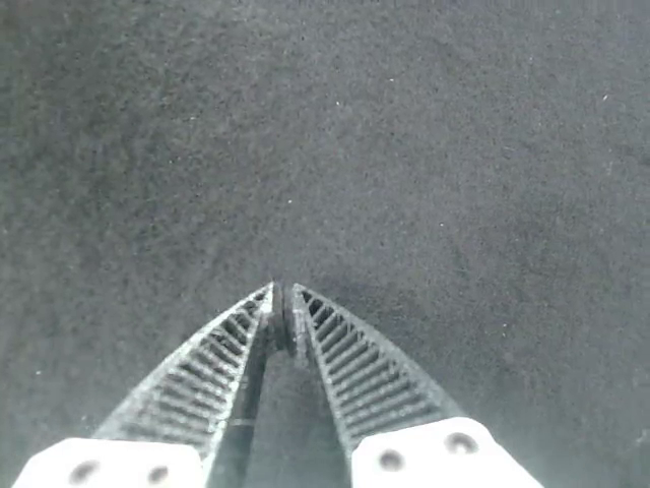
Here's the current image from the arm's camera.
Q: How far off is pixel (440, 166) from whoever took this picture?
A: 17.3 centimetres
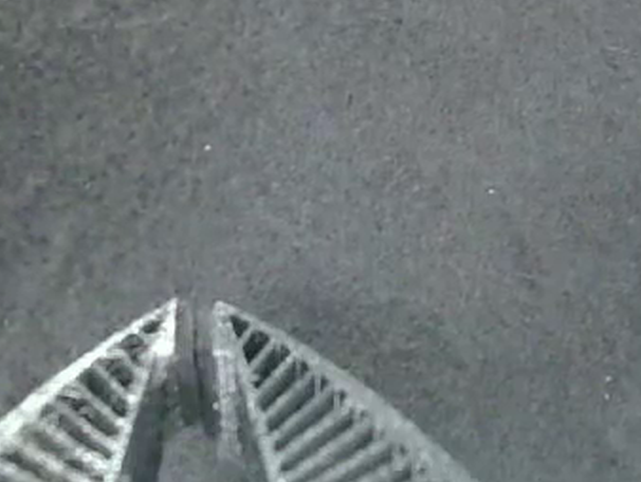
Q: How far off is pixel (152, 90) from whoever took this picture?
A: 15.7 centimetres
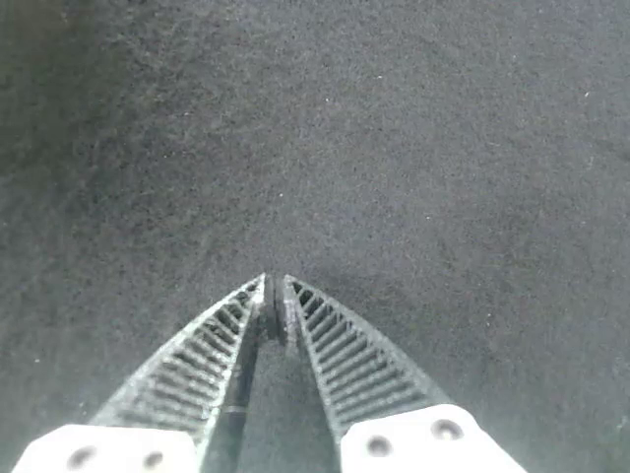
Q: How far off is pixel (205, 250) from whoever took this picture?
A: 15.1 centimetres
